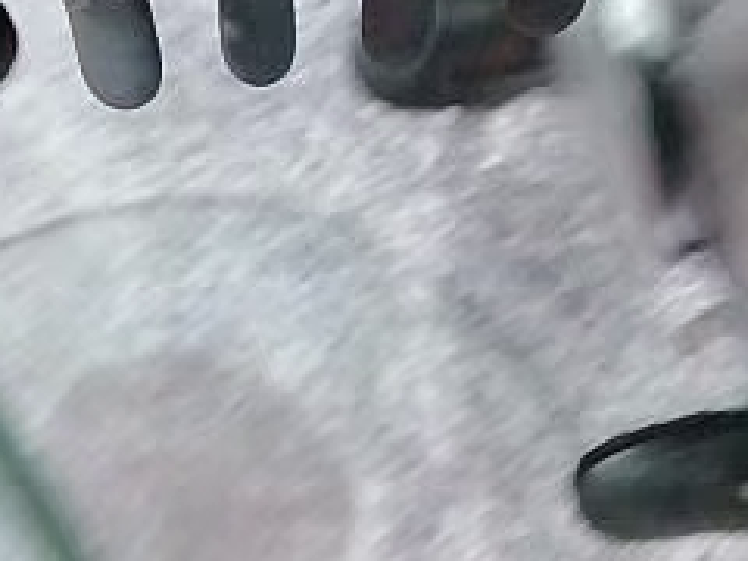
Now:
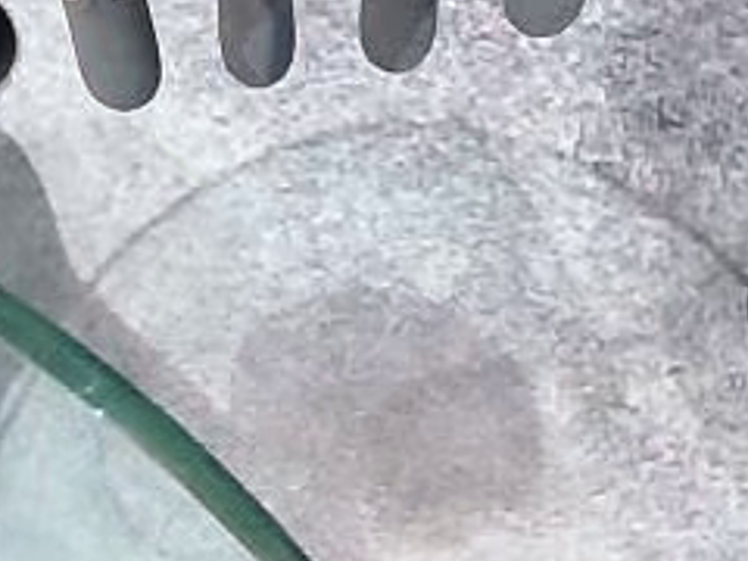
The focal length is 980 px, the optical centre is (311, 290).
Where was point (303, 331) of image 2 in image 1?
[140, 388]
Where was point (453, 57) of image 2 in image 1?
[358, 159]
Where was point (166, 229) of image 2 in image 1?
[27, 248]
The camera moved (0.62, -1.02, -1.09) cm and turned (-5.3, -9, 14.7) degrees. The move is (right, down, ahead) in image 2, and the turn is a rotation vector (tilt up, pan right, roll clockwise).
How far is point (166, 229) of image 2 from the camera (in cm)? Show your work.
Match in image 1: (27, 248)
Lens distortion: small
With the camera's turn undone = (27, 248) rotated by (5.3, 9, -14.7) degrees = (173, 213)
Parallax in y = 213 − 229 = -16 px
Pixels from centre = 213 − 290 = -77 px
Depth = (focal length × move down − pixels from centre × move ahead) / parallax = (980 × (-1.02) − (-77) × (-1.09)) / (-16) = (-999.6 − 83.93) / (-16) = -1083.53 / (-16) = 67.7 cm
